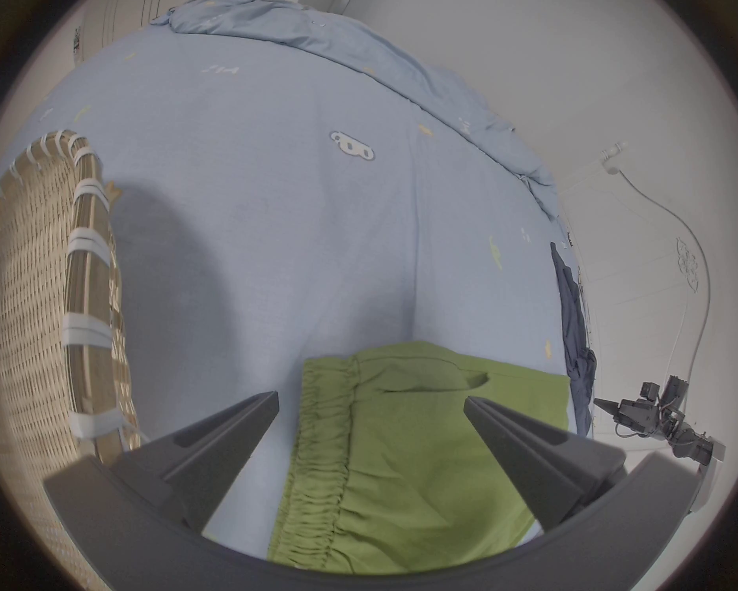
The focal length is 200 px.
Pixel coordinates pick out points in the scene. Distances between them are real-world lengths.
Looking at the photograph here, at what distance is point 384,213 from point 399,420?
0.166m

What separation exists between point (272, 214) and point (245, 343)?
0.292 feet

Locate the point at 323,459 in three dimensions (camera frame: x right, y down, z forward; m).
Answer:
(-0.025, 0.089, 0.091)

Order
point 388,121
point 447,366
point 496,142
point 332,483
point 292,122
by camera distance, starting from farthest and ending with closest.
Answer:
point 496,142 → point 388,121 → point 292,122 → point 447,366 → point 332,483

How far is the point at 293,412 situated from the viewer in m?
0.106

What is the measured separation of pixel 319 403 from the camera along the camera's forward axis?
0.104 m

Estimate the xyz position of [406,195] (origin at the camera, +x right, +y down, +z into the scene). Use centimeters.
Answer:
(3.9, -10.6, 20.2)

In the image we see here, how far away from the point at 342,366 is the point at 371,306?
1.97 inches

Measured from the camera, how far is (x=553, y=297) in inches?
14.86

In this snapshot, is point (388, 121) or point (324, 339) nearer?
point (324, 339)

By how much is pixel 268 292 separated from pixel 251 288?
0.011 meters

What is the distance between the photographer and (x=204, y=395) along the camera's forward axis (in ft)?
0.282

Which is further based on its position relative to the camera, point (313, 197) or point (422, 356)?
point (313, 197)

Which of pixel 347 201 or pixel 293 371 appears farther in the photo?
pixel 347 201

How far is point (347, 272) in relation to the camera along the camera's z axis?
0.147 m

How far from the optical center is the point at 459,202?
0.835 ft

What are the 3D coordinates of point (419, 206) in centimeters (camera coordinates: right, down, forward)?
(5.5, -9.6, 20.7)

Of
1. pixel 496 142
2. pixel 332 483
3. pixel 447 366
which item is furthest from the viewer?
pixel 496 142

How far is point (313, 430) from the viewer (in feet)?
0.320

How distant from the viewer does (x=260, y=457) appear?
0.293ft

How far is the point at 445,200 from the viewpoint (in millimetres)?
237

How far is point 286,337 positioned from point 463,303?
6.67 inches

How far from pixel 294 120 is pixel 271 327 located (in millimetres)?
204
